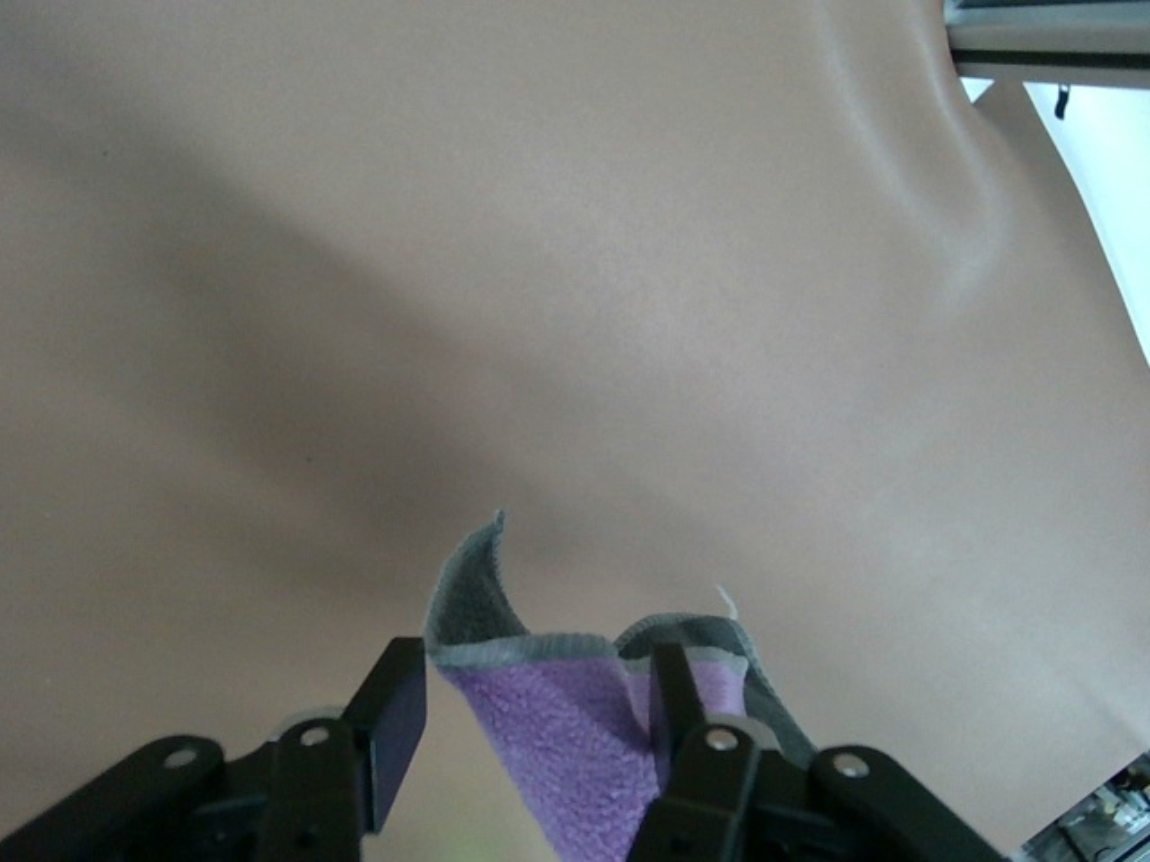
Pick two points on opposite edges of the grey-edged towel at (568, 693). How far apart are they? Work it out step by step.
Actual size ≈ 7.9 cm
Endpoints: (492, 744), (688, 614)
Apparent size = √((688 - 492)² + (744 - 614)²) = 235 px
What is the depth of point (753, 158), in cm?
43.3
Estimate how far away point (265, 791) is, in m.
0.109
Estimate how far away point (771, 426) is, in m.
0.540
